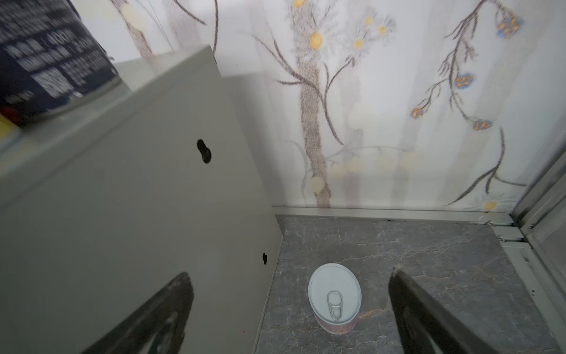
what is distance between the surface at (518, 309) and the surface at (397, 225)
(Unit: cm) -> My estimate is 18.2 centimetres.
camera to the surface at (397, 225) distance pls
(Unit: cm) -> About 40.4 centimetres.
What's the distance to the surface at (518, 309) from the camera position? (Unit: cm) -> Its depth is about 28.4 centimetres.
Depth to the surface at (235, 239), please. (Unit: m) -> 0.252 metres or so.
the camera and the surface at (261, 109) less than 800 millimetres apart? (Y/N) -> Y
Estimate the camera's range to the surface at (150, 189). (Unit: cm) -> Roughly 14.2 centimetres from the viewpoint.
